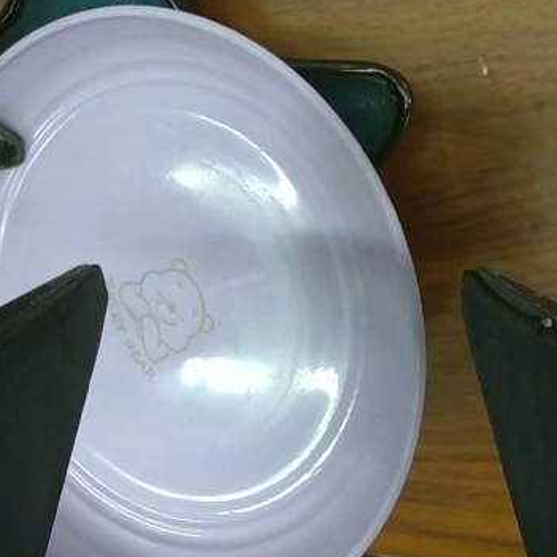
Left or right of the claw is the plate at 249,427?
Answer: The answer is left.
Range to the plate at 249,427?
Answer: Maybe 20.8 centimeters.
